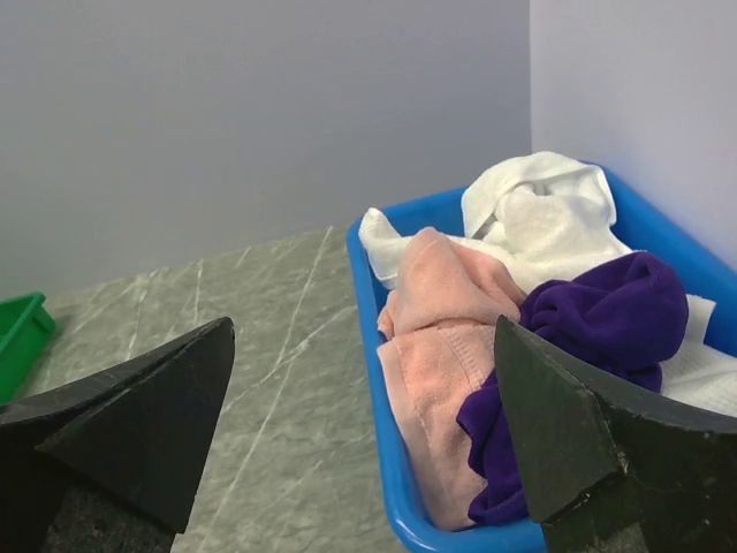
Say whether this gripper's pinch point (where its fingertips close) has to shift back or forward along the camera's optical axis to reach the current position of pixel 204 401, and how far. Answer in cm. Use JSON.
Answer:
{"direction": "back", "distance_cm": 2.4}

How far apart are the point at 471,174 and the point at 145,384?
28.56 inches

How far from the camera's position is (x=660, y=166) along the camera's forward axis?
0.416m

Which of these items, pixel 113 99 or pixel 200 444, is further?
pixel 113 99

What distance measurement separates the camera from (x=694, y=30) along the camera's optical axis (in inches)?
13.07

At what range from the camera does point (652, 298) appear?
0.290 m

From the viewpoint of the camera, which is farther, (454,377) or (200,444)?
(454,377)

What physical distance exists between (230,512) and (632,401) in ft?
1.481

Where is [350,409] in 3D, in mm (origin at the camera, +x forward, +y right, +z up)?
(494, -30, -147)

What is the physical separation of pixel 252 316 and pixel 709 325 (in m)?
0.536

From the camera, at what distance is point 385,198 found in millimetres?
774

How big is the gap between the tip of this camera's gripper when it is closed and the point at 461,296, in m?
0.197

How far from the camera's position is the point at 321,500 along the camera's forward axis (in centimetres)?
42.4

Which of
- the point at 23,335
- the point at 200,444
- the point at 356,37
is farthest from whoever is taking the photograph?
the point at 23,335

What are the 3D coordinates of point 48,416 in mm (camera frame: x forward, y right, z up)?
(70, -52, -22)

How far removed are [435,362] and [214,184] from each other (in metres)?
0.540

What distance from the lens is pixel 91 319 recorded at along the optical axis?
74.0 centimetres

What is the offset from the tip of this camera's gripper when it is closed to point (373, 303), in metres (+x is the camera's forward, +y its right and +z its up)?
(0.283, 0.002, -0.009)

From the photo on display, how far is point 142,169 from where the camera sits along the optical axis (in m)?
0.697

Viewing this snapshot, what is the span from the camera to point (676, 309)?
28.7 centimetres

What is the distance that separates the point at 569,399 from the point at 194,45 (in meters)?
0.665

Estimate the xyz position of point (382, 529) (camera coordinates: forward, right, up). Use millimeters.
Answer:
(392, 5, -222)

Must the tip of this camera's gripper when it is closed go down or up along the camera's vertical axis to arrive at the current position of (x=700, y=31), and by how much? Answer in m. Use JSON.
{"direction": "up", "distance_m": 0.196}

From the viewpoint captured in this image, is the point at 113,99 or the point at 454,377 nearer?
the point at 454,377

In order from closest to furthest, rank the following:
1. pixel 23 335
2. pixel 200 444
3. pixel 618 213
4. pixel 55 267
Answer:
pixel 200 444, pixel 618 213, pixel 23 335, pixel 55 267

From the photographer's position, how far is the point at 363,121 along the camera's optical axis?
684 mm

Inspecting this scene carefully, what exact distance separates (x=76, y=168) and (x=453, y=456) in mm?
696
